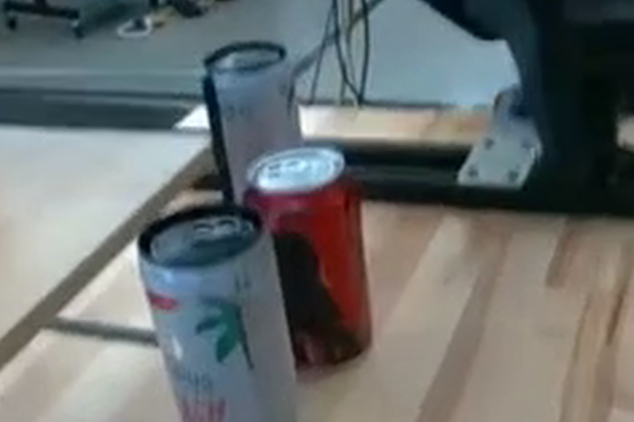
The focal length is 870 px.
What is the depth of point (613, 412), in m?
0.469
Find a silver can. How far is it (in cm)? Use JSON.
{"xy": [208, 262], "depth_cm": 34.6}
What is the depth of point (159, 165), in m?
0.449
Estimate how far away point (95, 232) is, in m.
0.396
